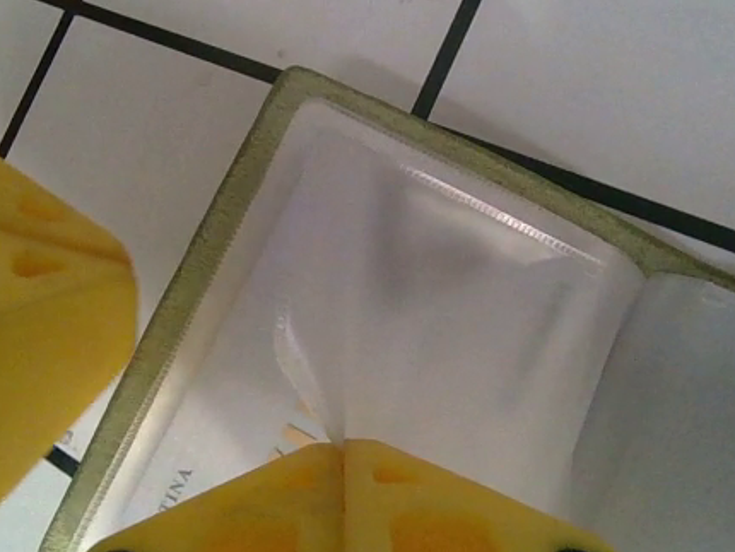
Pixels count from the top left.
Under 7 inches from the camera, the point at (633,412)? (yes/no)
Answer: yes
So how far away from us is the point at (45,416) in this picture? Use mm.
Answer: 77 millimetres
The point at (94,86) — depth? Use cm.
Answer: 16.3 centimetres
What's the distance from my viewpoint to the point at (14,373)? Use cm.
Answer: 6.9 centimetres
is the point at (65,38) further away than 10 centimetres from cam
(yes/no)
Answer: yes
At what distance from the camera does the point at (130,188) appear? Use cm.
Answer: 15.6 centimetres
